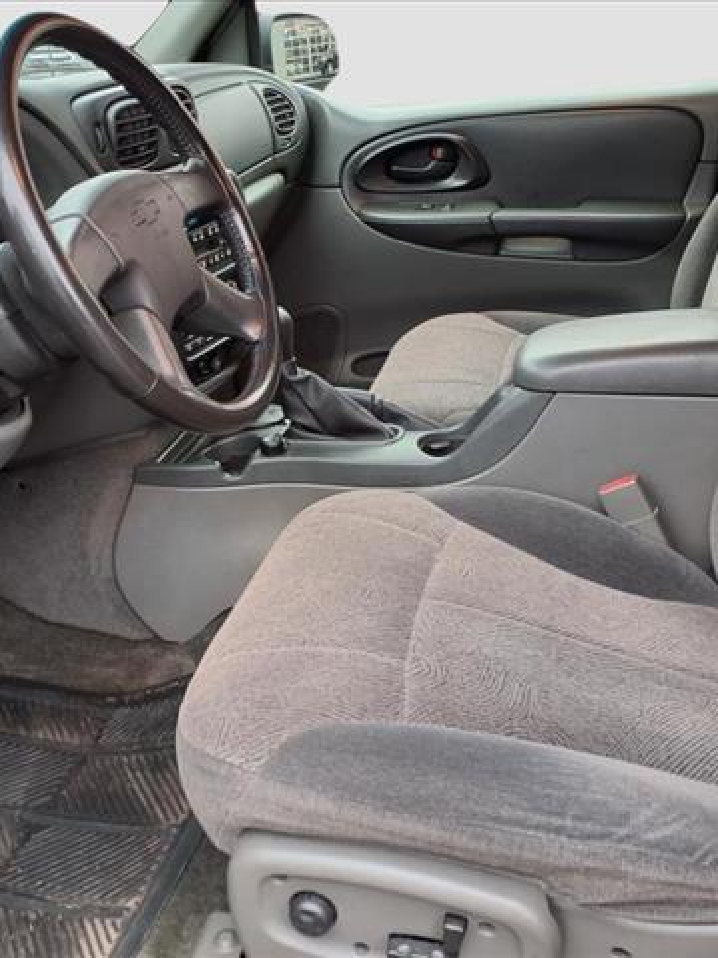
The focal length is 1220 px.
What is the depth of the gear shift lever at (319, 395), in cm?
170.1
